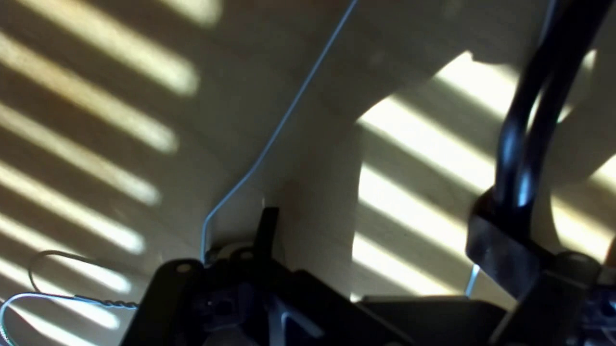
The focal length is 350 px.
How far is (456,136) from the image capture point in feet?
0.46

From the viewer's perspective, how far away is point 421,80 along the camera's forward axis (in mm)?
134

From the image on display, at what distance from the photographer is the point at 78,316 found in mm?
203

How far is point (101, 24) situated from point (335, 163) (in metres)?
0.11

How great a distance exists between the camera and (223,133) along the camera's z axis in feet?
0.50

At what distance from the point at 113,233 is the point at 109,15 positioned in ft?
0.34

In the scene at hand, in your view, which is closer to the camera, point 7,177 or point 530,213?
point 530,213

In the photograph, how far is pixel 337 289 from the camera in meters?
0.17

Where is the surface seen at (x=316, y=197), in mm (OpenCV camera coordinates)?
(3, 10, 158)

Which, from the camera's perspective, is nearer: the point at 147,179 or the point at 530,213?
the point at 530,213

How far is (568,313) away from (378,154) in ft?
0.27

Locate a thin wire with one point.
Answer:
(283, 121)

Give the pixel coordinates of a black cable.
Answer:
(522,158)

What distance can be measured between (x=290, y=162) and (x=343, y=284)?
6.7 cm

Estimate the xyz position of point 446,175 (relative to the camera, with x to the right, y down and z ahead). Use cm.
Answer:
(5.7, 0.0, 14.7)

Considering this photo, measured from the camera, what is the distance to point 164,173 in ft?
0.53

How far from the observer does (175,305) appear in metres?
0.09

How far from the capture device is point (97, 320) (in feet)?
0.67
